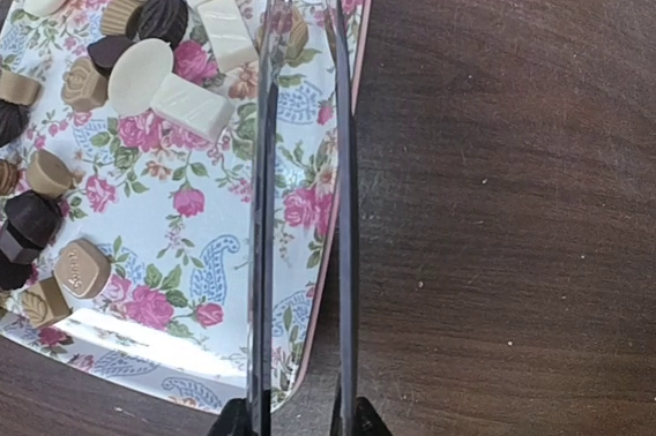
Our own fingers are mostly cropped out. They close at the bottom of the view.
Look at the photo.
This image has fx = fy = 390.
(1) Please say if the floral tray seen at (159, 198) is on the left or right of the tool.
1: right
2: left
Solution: 2
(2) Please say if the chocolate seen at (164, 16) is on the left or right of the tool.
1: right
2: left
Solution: 2
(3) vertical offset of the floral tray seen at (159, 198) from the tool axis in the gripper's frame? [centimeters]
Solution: 1.7 cm up
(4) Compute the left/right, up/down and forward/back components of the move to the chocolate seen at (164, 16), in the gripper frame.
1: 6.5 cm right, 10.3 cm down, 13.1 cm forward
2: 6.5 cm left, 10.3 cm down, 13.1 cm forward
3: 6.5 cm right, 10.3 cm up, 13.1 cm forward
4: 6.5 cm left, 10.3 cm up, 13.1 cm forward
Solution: 4
